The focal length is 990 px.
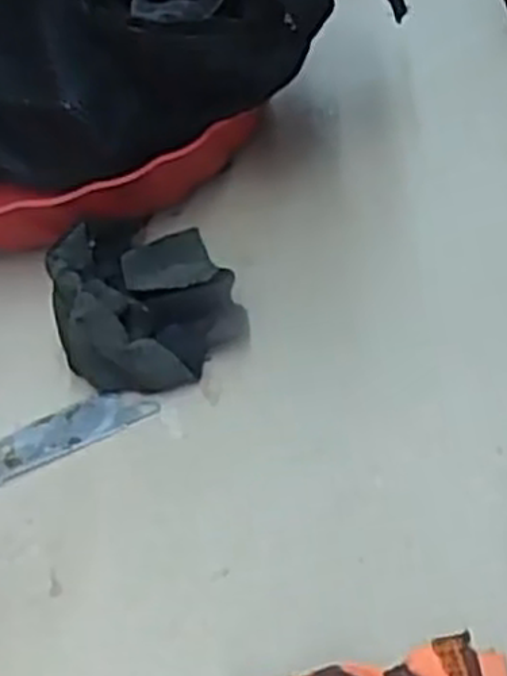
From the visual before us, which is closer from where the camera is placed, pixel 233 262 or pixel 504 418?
pixel 504 418

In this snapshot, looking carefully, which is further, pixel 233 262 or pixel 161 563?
pixel 233 262

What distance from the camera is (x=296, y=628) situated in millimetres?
347

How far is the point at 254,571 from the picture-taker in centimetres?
36.6

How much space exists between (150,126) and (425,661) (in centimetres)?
27.3

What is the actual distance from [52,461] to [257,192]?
0.170 metres

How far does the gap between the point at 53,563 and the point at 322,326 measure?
0.145 metres

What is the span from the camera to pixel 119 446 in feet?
1.356

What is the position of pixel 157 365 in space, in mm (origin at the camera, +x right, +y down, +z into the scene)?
(-40, 11, 427)

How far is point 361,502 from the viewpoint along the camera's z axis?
37.6 centimetres

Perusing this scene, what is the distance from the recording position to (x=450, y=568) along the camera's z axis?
34.8 cm

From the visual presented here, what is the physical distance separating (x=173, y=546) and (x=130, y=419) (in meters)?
0.064

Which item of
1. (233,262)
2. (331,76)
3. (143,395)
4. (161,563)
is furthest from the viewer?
(331,76)

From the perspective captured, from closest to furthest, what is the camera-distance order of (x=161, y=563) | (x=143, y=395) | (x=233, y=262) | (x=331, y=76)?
(x=161, y=563)
(x=143, y=395)
(x=233, y=262)
(x=331, y=76)

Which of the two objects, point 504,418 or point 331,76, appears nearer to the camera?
point 504,418

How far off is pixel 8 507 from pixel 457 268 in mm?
214

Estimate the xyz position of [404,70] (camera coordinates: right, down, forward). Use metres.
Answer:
(0.082, -0.146, 0.527)

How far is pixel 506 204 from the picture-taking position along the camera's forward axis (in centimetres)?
46.6

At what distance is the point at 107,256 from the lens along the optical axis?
0.461 m

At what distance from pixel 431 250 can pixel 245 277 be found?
3.46 inches

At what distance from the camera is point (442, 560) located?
1.154ft

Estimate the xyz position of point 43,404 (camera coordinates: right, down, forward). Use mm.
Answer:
(-87, 27, 432)

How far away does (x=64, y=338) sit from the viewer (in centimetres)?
43.8
